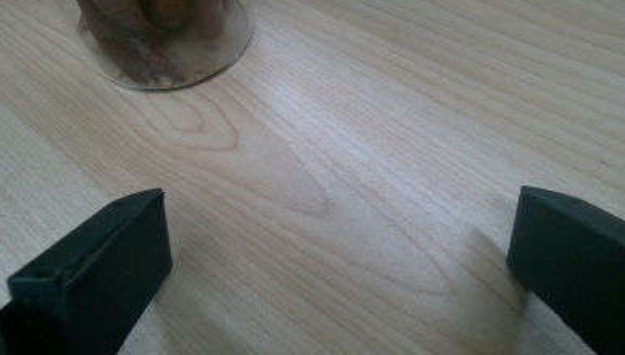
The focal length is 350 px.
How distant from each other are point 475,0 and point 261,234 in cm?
12.8

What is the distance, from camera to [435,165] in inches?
4.31

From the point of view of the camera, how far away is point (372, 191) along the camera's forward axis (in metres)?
0.10

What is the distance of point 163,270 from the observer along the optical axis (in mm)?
83

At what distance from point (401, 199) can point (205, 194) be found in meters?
0.06

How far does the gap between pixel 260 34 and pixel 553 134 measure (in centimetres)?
10.8

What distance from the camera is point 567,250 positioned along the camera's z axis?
0.07 meters

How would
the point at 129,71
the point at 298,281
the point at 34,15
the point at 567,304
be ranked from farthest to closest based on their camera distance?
1. the point at 34,15
2. the point at 129,71
3. the point at 298,281
4. the point at 567,304

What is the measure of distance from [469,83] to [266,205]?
8.3cm

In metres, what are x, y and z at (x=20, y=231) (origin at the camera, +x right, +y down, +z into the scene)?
(-0.084, 0.015, 0.097)

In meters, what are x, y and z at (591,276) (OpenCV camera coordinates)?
(0.050, 0.018, 0.064)

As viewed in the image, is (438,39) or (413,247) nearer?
(413,247)

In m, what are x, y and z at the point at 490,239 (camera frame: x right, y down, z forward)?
(0.050, 0.017, 0.099)

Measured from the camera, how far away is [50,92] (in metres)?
0.12

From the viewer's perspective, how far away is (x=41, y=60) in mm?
127

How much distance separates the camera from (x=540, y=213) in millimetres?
74

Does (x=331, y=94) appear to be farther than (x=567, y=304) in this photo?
Yes

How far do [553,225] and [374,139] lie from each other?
55mm

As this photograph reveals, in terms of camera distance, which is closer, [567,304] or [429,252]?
[567,304]

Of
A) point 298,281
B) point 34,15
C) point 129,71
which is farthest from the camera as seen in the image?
point 34,15

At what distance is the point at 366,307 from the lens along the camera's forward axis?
0.09 metres

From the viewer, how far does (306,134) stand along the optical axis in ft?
0.37

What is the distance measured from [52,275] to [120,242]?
13mm
